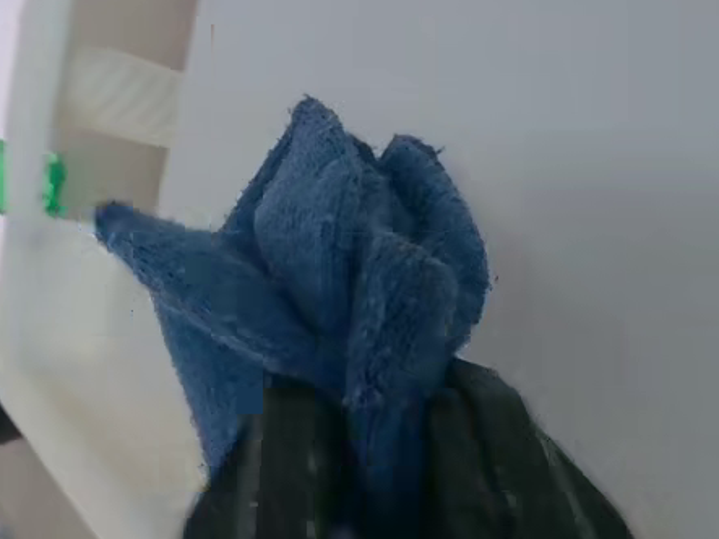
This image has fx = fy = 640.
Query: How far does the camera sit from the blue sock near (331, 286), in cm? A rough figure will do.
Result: The camera is 8 cm from the blue sock near (331, 286).
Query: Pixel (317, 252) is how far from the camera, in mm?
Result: Depth: 88 mm.
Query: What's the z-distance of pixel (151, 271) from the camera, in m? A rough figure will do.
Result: It's about 0.09 m away.
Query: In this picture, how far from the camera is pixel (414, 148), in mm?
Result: Close to 108 mm.
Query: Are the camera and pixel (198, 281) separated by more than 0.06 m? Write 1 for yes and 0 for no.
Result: 1
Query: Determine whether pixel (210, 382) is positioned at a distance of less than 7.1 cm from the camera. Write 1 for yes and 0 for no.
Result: 0
